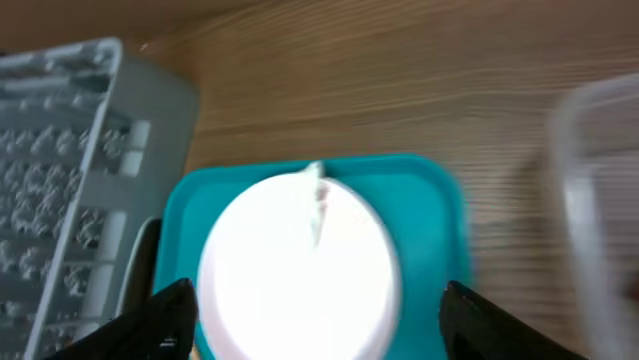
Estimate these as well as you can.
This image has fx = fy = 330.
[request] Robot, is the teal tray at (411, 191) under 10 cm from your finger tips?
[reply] No
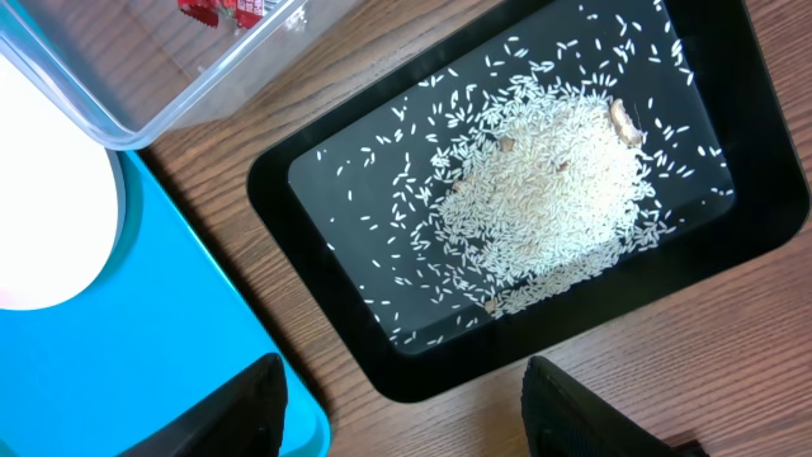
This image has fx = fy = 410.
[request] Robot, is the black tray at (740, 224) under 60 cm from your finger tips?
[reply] Yes
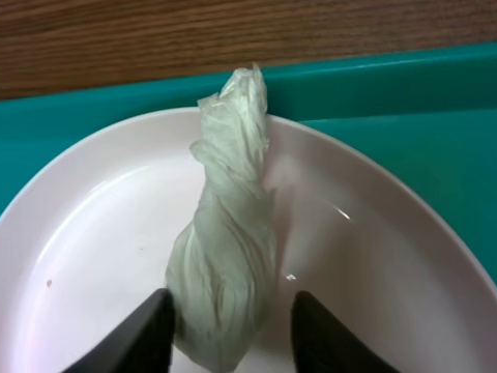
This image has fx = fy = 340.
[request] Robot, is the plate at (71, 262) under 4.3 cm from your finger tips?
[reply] No
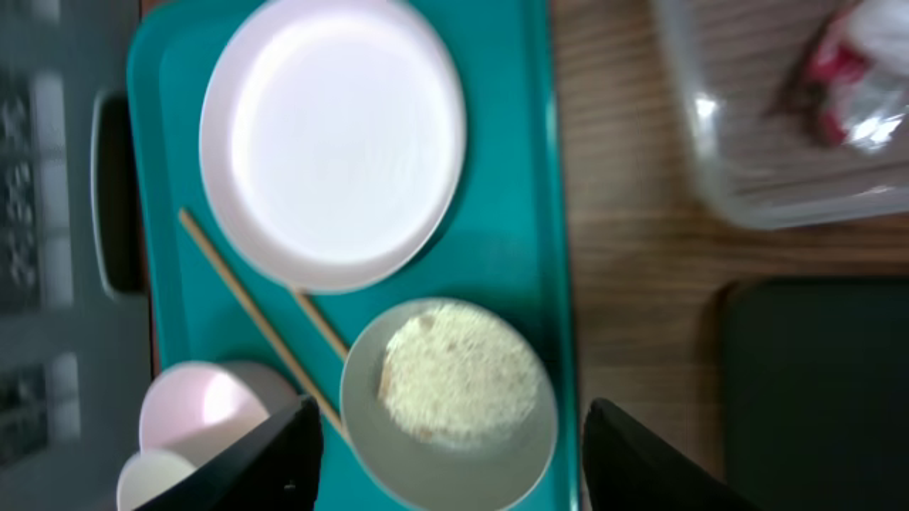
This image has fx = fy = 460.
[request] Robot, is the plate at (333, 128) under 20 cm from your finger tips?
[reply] No
